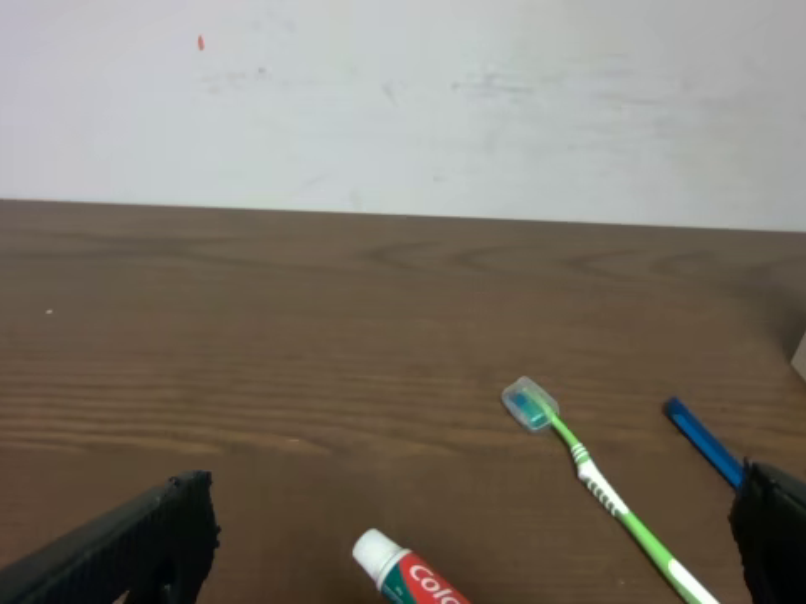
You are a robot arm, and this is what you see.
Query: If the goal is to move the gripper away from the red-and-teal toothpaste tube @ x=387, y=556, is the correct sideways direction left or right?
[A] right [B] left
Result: [A]
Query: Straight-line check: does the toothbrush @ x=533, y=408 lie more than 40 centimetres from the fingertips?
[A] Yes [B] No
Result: [B]
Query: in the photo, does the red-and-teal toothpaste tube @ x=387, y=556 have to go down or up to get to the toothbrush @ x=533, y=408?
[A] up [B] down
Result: [A]
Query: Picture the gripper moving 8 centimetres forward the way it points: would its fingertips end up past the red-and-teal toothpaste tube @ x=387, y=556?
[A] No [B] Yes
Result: [A]
